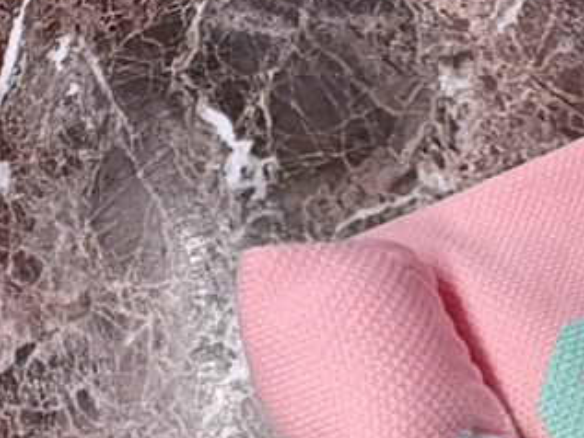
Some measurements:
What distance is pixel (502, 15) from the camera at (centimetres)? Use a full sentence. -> Pixel (502, 15) lies at roughly 14.7 cm from the camera.
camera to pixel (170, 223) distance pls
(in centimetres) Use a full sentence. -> In this image, the depth of pixel (170, 223) is roughly 14.9 cm.
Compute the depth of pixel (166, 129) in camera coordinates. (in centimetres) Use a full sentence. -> Looking through the camera, pixel (166, 129) is about 15.8 cm away.
